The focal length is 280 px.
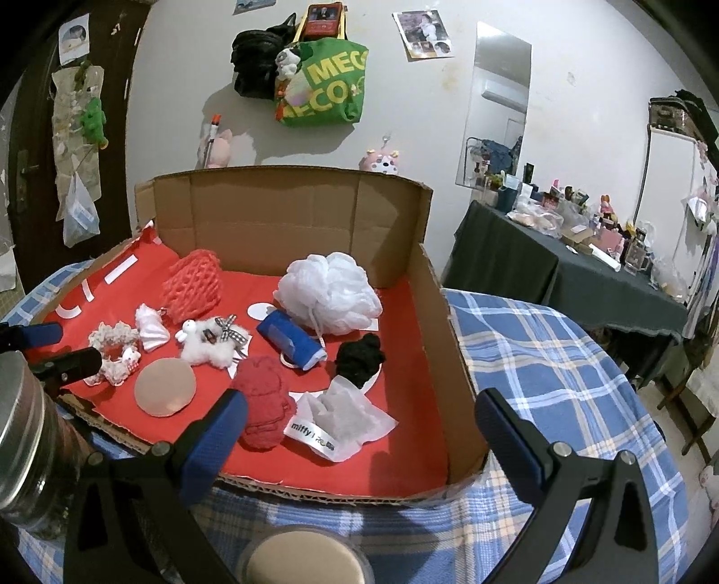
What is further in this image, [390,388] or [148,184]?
[148,184]

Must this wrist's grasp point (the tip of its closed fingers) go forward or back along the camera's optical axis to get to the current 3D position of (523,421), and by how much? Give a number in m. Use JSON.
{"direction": "back", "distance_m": 0.053}

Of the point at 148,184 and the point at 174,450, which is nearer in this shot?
the point at 174,450

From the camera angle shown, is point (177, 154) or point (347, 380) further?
point (177, 154)

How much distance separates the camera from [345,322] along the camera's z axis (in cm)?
22.9

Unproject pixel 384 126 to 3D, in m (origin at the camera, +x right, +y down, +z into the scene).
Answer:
(0.099, -0.757, 0.934)

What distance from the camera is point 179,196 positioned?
27.2cm

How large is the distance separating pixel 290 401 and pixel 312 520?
0.073 metres

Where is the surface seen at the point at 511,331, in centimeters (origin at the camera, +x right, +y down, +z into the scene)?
(17.8, 2.2, 29.0)

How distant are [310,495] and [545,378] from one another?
0.241 meters

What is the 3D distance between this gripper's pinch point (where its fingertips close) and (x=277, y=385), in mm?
61

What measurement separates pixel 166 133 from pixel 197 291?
1.333m

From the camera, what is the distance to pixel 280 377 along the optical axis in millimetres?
170

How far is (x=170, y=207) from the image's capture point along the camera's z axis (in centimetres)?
27.9

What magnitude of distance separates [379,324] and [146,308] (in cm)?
23.5

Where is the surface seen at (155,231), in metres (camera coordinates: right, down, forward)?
(-0.279, -0.110, 0.288)

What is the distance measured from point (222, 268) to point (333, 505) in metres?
0.309

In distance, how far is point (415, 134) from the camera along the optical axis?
948 millimetres

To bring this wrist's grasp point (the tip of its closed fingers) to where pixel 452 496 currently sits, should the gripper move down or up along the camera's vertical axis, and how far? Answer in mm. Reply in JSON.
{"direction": "down", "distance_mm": 47}

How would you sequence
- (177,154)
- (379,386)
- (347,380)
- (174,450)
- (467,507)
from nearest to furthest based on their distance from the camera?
(174,450), (467,507), (347,380), (379,386), (177,154)

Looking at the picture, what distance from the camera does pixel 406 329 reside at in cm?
24.7

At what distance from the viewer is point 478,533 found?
11.2 cm

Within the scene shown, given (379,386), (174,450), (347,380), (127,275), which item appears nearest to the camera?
(174,450)

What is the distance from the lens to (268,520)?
11.2 centimetres

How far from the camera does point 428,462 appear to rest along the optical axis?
14.6 centimetres

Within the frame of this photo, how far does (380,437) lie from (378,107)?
3.811 feet

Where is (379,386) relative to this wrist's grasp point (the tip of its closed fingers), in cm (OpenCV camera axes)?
(1.4, 2.1, 8.0)
